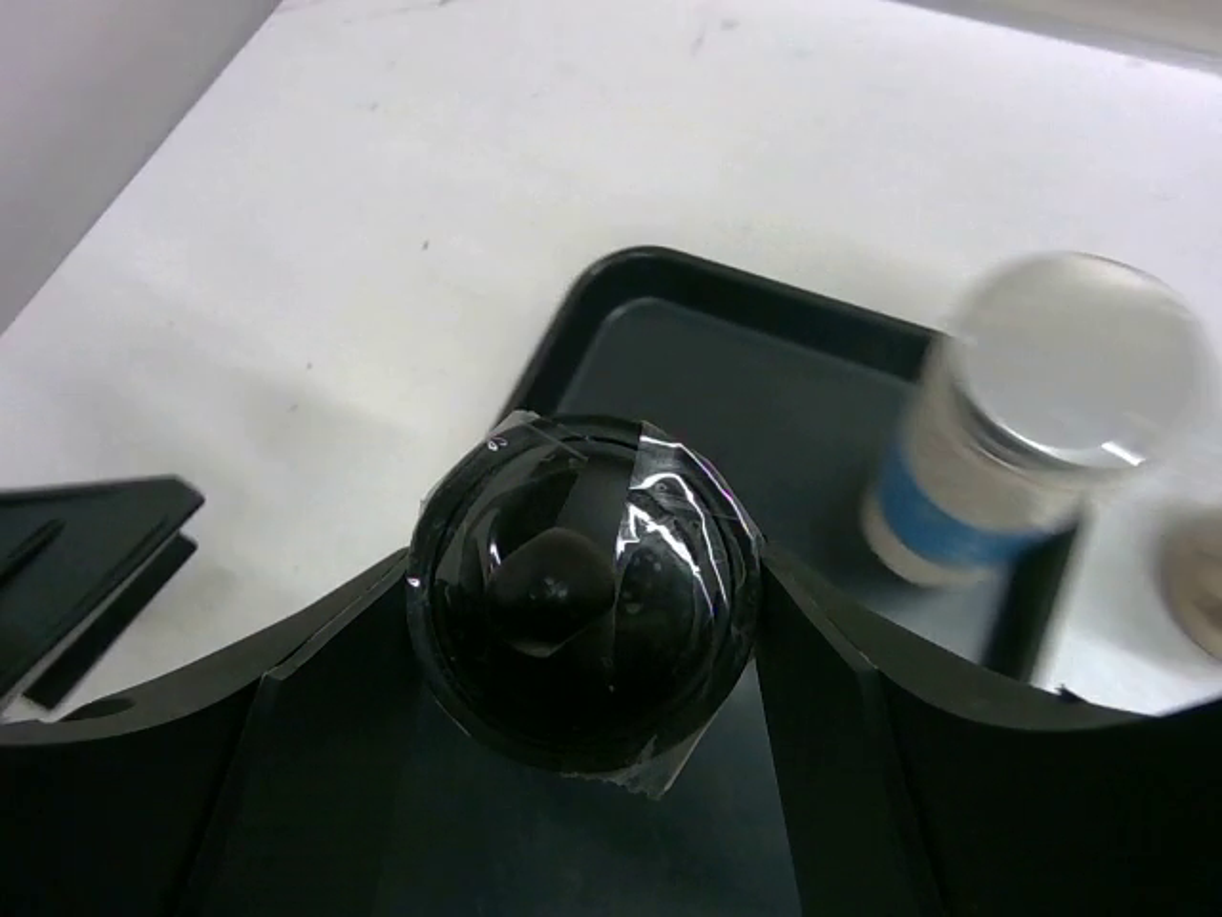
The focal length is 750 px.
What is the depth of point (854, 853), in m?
0.08
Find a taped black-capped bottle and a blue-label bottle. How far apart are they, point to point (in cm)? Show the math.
Taped black-capped bottle: at (573, 640), depth ~ 12.3 cm
Blue-label bottle: at (993, 459), depth ~ 18.4 cm
Offset across the image ~ 10.5 cm
Depth offset = 18.4 - 12.3 = 6.1 cm
Distance = sqrt(offset across the image**2 + depth offset**2) = sqrt(10.5**2 + 6.1**2) = 12.1 cm
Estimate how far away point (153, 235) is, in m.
0.45
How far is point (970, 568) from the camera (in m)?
0.25
